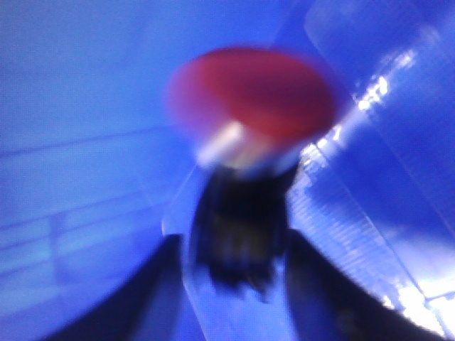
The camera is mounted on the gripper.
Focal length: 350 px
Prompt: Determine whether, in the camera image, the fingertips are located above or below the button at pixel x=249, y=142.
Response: below

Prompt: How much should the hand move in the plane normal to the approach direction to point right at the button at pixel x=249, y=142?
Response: right: 0.5 cm, then up: 3.8 cm

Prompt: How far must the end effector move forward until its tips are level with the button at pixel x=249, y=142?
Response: 0.6 cm

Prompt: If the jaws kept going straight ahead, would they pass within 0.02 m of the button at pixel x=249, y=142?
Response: no

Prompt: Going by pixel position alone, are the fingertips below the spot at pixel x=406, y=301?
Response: no

